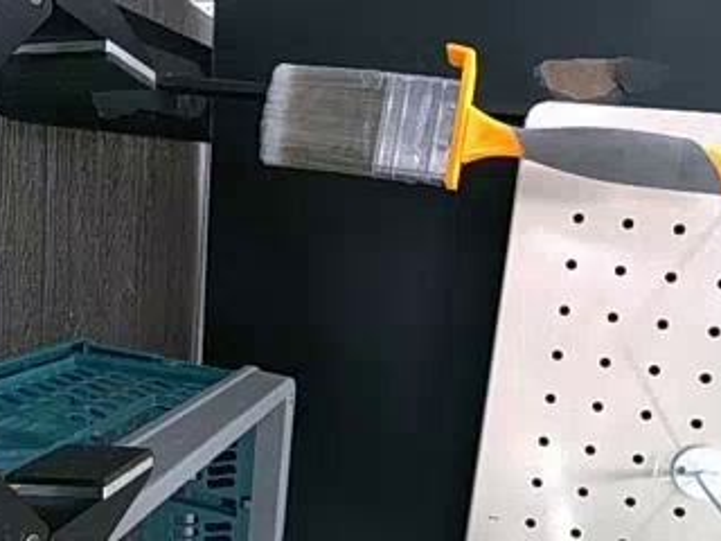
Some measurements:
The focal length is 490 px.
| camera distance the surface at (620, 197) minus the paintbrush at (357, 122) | 55mm |
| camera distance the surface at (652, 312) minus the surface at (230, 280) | -124mm |
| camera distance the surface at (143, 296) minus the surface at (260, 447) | 116mm |
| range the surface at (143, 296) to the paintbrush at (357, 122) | 260mm |
